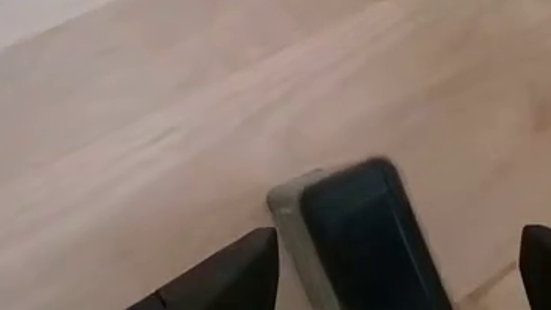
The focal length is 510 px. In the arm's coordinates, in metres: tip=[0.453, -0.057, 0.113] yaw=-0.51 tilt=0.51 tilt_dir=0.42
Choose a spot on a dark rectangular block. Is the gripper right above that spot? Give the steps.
Dark rectangular block: pixel (365, 260)
Where the gripper would land: (344, 237)
Gap right in the image ≈ 0.007 m
Gap up in the image ≈ -0.006 m
Image right, in the arm's axes = (cos(yaw), sin(yaw)) = (cos(-0.51), sin(-0.51)) = (0.873, -0.488)
Image up, in the arm's axes = (-sin(yaw), cos(yaw)) = (0.488, 0.873)
Move = gap right × image right + gap up × image up = 0.007 × (0.873, -0.488) + (-0.006) × (0.488, 0.873) = (0.003, -0.009) m
Goal = tip + move = (0.453, -0.057) + (0.003, -0.009) = (0.456, -0.066) m
Length of the move = √(0.003² + (-0.009)²) = 0.009 m
Lined up (within 0.02 m)? 0.009 < 0.02, so yes
